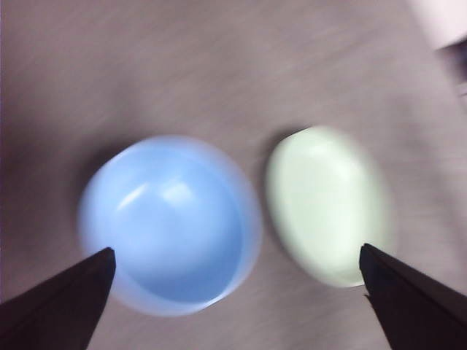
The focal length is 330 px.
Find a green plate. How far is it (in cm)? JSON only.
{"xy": [328, 198], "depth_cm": 43.1}
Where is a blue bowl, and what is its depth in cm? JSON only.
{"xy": [174, 207], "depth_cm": 31.7}
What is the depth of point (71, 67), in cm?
30.2
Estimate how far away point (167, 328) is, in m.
0.28
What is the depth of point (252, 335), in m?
0.33
